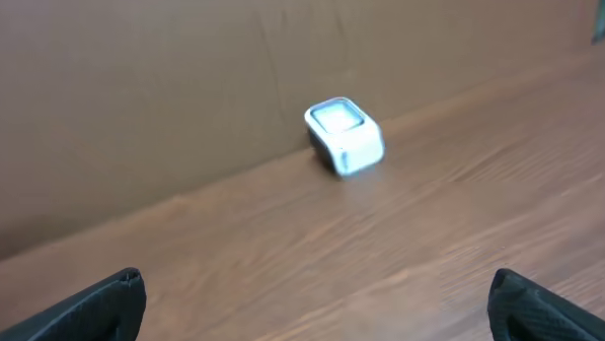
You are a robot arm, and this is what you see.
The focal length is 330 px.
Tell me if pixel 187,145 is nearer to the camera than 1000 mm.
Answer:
Yes.
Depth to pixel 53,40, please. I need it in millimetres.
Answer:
501
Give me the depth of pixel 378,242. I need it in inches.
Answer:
14.9
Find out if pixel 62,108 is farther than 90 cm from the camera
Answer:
No.
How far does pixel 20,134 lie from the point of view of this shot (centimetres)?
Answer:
53.7
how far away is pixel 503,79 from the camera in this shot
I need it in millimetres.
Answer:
731
